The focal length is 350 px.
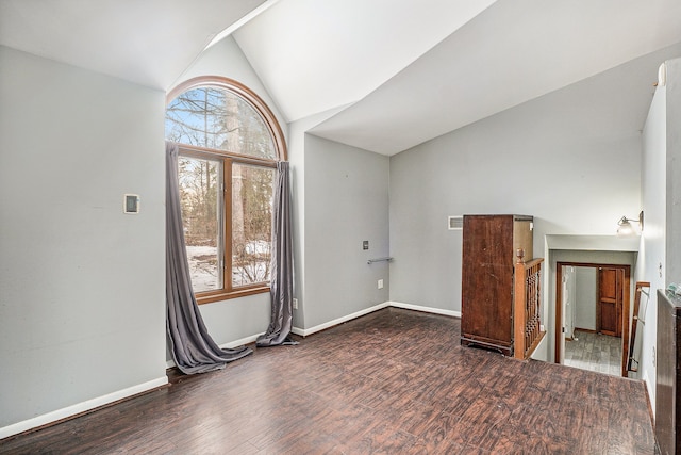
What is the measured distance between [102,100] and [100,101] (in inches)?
0.7

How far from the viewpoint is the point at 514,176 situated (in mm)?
4918

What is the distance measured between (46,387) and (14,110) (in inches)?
74.9

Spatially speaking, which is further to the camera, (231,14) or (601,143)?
(601,143)

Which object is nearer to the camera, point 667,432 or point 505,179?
point 667,432

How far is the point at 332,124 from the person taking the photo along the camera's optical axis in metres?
4.30

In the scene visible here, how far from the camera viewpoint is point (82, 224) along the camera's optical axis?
2625mm

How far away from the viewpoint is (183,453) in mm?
2168

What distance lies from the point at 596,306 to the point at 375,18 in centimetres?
850

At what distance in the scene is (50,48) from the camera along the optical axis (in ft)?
7.84

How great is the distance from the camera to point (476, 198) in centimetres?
522

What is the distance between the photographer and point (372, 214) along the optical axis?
565cm

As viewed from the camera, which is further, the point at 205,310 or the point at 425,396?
the point at 205,310

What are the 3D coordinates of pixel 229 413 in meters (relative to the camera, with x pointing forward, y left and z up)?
(2.62, 0.83, -1.40)

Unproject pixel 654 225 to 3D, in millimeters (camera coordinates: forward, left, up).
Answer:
(2840, -2553, 17)

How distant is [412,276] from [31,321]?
4.76 meters

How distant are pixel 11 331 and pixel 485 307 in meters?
4.21

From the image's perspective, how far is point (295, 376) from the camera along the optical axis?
3264mm

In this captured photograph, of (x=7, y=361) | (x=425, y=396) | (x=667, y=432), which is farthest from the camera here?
(x=425, y=396)

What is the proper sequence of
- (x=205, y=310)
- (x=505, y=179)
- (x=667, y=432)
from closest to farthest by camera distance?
(x=667, y=432) → (x=205, y=310) → (x=505, y=179)

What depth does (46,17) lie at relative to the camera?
214 centimetres

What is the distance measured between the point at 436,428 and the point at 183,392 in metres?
2.05

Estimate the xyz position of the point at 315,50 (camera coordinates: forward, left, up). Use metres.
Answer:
(3.51, 0.25, 1.77)
